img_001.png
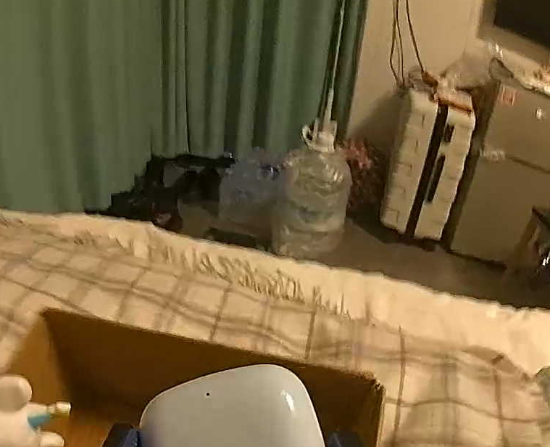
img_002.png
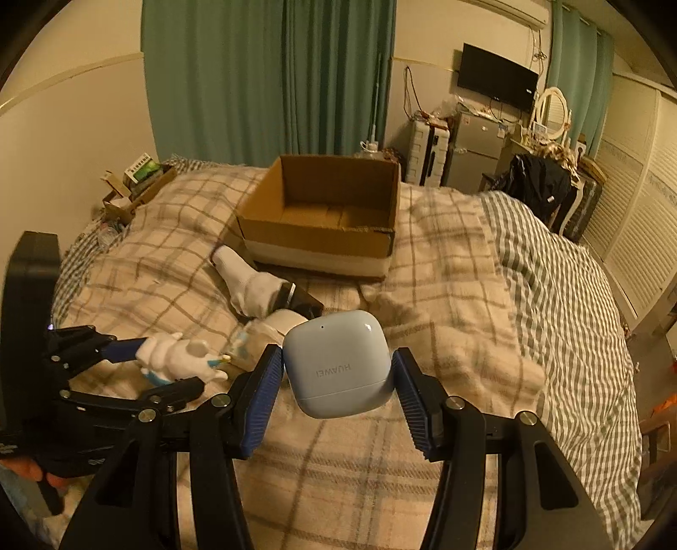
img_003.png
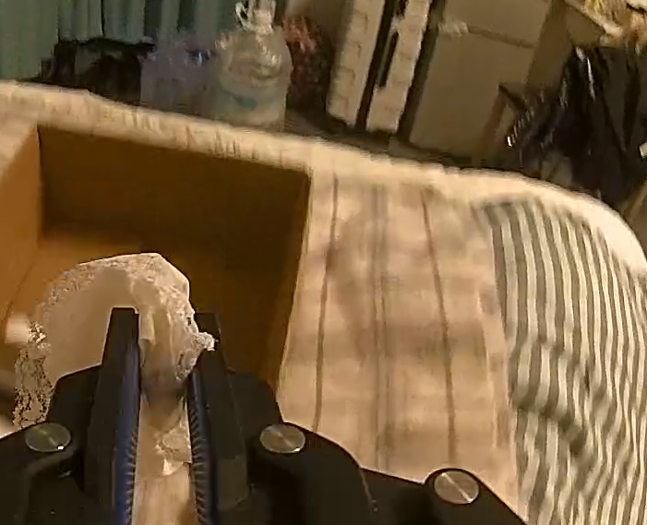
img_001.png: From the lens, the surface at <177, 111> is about 2.21 m away.
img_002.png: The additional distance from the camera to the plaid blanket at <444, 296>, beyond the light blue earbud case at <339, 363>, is 0.20 m.
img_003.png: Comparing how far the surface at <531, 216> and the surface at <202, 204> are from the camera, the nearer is the surface at <202, 204>.
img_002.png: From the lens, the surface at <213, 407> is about 0.07 m away.
